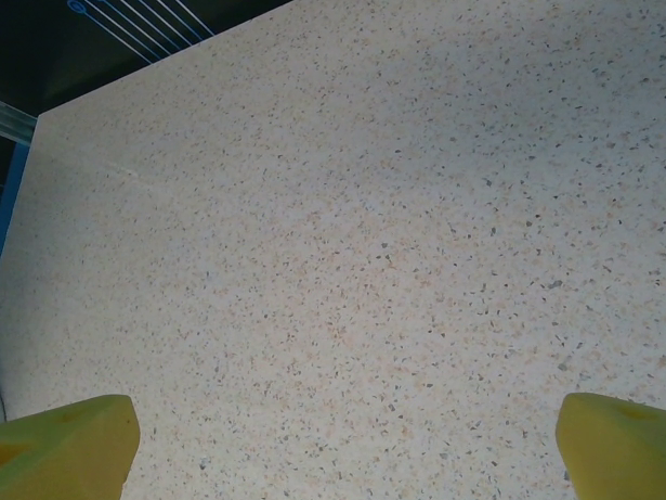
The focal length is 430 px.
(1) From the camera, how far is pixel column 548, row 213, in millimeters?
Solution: 241mm.
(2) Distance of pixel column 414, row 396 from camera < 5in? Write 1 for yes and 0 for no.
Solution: 0
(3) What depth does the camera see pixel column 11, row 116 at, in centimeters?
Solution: 67.8cm.
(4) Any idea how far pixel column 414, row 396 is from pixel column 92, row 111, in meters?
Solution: 0.560m.
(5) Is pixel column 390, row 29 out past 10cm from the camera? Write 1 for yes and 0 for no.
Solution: 1
